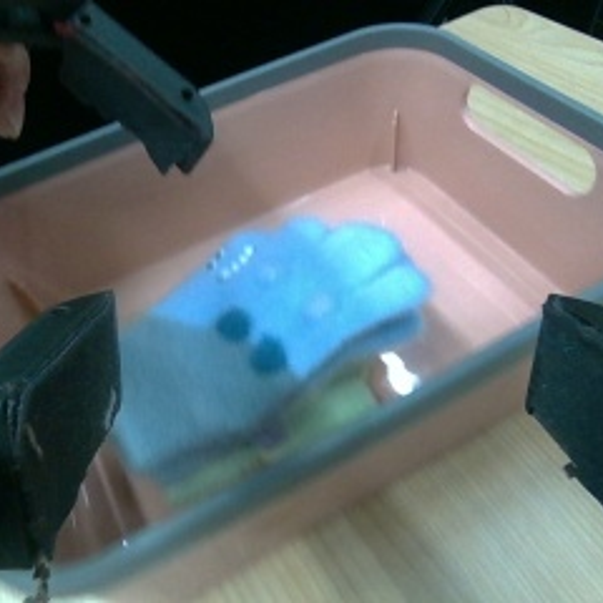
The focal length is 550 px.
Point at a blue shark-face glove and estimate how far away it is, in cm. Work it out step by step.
Location: (302, 300)
Endpoints: (118, 444), (391, 234)
Apparent size = √((391 − 118)² + (444 − 234)²) = 344 px
True size ≈ 12.3 cm
Depth = focal length × true size / apparent size = 550 × 12.3 / 344 = 19.7 cm
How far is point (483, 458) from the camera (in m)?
0.23
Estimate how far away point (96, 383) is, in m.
0.09
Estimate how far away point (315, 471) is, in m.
0.15
